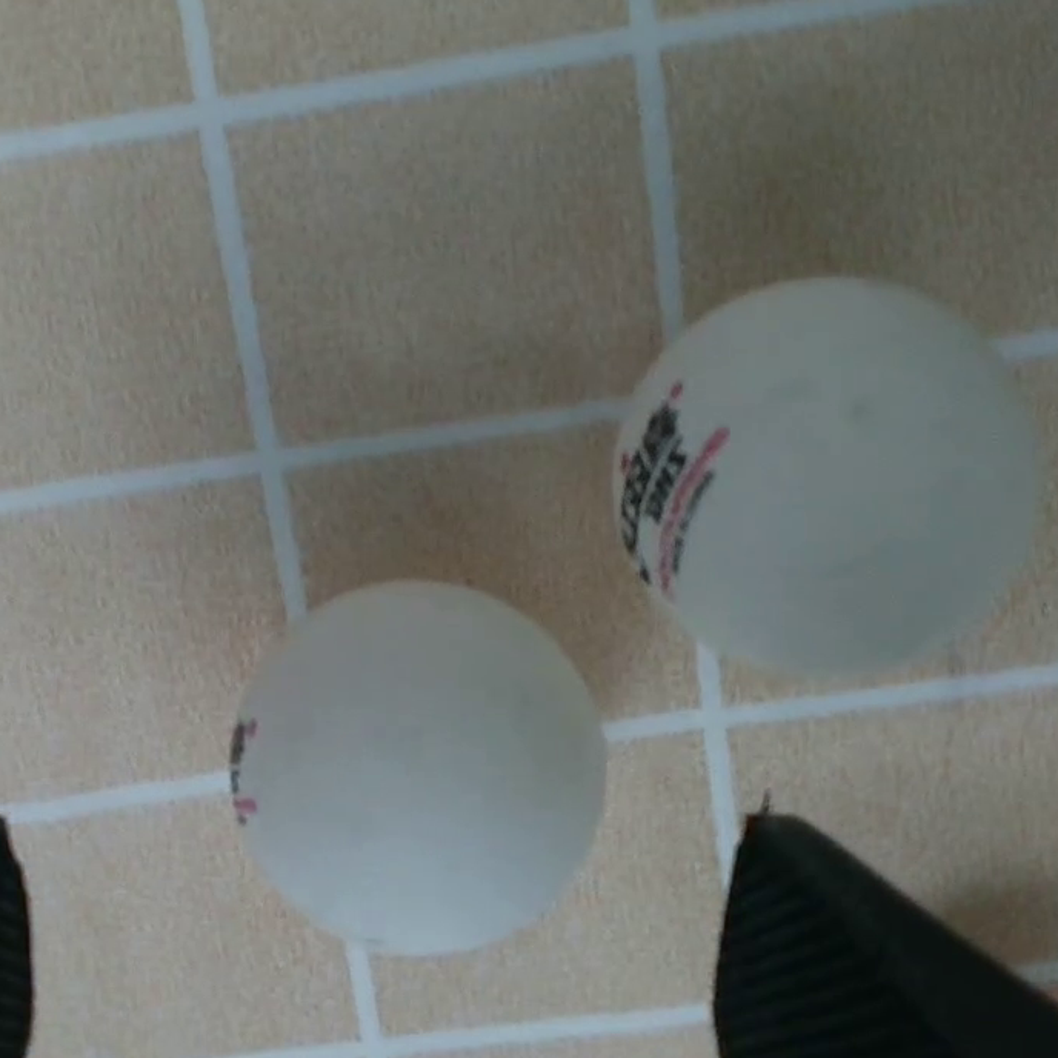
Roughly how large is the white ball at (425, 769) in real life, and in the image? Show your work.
Real size: about 3.8 cm
Edge pixels: (234, 752), (605, 786)
Size in pixels = sqrt((605 - 234)^2 + (786 - 752)^2) = 373 px
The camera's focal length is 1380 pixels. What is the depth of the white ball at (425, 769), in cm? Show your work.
Distance from the camera = focal length * real size / size in pixels = 1380 * 3.8 / 373 = 14.1 cm
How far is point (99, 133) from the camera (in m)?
0.15
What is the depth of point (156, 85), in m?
0.15
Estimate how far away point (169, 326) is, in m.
0.16
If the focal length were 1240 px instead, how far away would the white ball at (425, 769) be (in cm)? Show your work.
Distance from the camera = focal length * real size / size in pixels = 1240 * 3.8 / 373 = 12.6 cm
